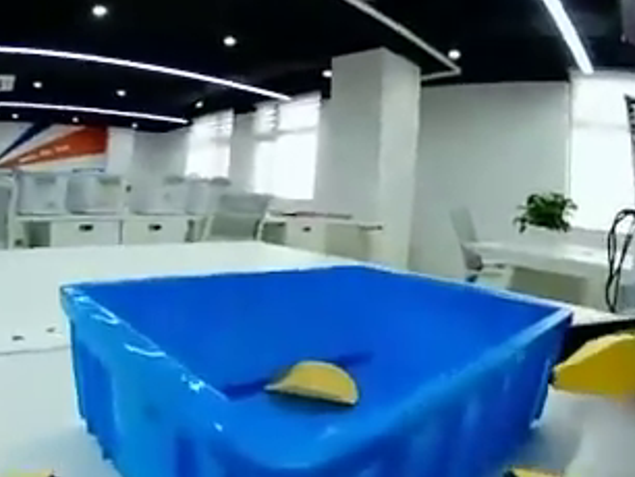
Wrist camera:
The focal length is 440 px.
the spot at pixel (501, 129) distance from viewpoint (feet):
15.2
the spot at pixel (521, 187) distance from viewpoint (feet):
14.7
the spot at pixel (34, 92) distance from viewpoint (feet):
17.4
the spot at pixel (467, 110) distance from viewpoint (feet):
16.0
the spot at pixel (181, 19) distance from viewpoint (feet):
13.2
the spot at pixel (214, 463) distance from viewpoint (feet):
0.3
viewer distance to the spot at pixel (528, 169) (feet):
14.6
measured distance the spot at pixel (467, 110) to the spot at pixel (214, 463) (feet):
17.7
